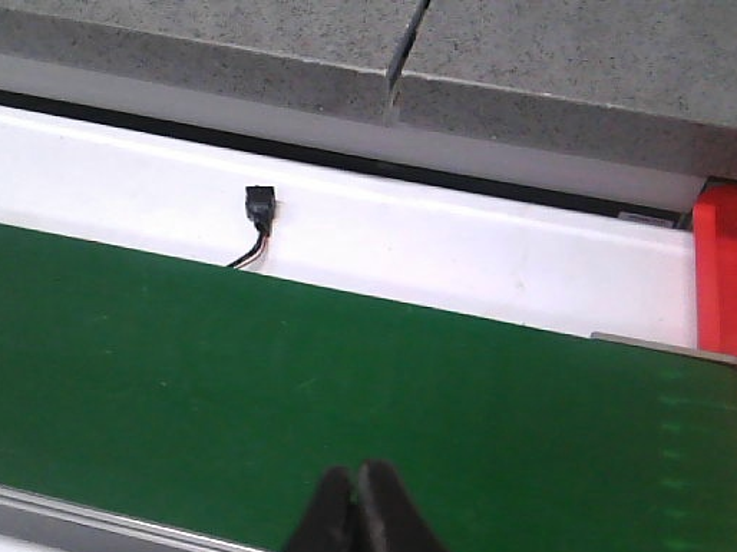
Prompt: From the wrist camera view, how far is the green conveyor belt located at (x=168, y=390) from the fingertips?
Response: 24.6 cm

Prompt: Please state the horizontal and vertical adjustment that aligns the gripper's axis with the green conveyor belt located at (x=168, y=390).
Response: 9.5 cm left / 7.9 cm down

